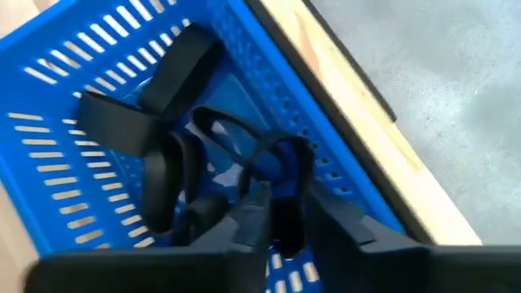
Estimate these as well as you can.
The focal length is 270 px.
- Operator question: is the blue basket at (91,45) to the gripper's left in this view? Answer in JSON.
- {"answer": true}
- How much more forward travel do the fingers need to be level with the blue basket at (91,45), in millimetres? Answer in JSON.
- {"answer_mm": 36}
